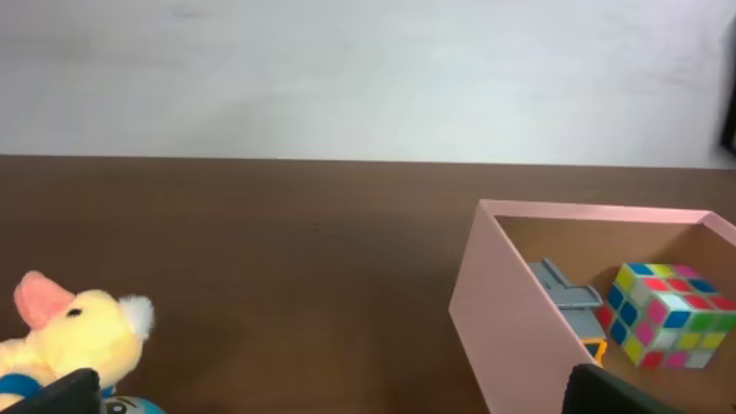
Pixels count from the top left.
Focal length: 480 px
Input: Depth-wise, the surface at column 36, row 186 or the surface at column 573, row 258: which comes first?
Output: surface at column 573, row 258
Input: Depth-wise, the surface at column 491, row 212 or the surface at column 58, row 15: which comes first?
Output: surface at column 491, row 212
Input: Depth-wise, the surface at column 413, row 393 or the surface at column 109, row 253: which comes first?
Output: surface at column 413, row 393
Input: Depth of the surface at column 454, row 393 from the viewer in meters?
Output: 0.323
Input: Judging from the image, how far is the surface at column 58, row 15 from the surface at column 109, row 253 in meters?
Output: 0.280
